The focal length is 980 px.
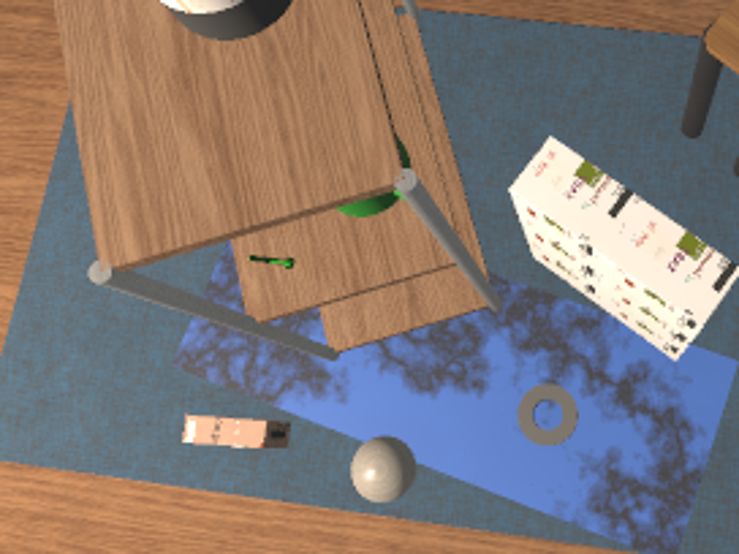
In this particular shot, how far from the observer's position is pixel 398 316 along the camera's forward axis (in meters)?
1.093

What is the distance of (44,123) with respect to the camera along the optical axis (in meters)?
2.021

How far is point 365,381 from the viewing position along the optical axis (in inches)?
43.43

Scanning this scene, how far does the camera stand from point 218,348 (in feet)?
3.767

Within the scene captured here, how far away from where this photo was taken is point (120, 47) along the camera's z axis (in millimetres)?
646

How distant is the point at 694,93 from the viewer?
3.081ft

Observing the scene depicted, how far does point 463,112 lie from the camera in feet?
3.716

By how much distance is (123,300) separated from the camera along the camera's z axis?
118.6 centimetres

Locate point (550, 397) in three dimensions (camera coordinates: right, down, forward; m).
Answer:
(0.191, 0.128, 1.034)

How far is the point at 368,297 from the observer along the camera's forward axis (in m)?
1.105
